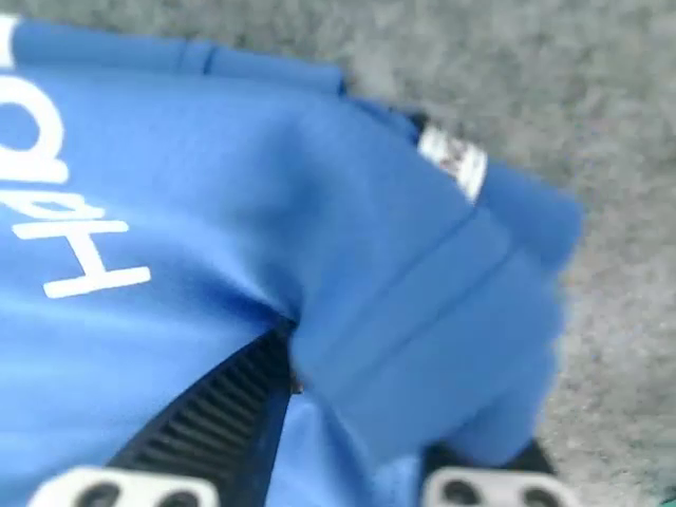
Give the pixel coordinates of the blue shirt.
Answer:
(401, 286)

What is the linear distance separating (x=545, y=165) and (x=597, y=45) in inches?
0.80

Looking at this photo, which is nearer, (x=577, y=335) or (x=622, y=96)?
(x=622, y=96)

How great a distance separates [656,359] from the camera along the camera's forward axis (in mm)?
116

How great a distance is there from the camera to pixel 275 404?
0.103 m

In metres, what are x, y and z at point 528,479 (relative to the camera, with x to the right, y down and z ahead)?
(0.029, 0.036, 0.076)

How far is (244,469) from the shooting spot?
0.272 ft

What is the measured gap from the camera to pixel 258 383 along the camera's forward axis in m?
0.103

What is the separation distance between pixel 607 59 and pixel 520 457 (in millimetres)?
66

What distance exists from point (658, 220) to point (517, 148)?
0.033 m

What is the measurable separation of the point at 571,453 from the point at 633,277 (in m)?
0.073

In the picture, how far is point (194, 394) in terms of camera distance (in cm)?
9.6

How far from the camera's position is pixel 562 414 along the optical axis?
13.3cm

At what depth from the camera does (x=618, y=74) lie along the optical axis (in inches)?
2.92

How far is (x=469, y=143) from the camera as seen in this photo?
0.271 ft

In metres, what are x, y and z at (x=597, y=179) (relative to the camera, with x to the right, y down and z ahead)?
(0.045, -0.013, 0.086)

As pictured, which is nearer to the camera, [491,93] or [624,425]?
[491,93]
